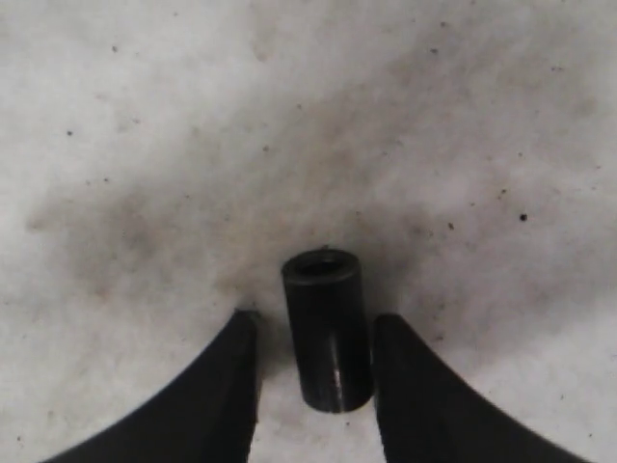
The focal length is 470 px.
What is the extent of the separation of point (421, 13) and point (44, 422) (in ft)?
0.436

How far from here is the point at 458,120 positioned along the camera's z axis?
106 mm

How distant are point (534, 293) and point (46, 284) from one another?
0.117 meters

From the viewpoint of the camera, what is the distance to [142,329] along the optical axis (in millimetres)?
116

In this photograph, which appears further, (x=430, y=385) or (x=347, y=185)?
(x=347, y=185)

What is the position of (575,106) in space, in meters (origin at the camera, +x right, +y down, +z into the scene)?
(0.059, -0.023, 0.107)

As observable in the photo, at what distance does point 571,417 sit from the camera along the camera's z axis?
133mm

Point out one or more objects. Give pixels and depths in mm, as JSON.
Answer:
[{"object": "short black sleeve", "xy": [328, 334], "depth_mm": 103}]

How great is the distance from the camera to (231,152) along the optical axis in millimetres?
105

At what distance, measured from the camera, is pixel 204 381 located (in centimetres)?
8.5

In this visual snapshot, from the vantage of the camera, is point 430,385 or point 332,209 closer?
point 430,385

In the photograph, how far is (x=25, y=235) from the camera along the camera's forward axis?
0.107m

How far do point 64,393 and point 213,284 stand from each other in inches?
1.88

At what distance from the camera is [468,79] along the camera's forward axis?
0.339ft

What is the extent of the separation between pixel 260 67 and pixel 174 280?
0.174 ft

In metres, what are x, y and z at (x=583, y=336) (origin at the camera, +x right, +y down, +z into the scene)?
(0.071, 0.033, 0.125)

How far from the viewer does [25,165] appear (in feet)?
0.336

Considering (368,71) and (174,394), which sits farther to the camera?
(368,71)
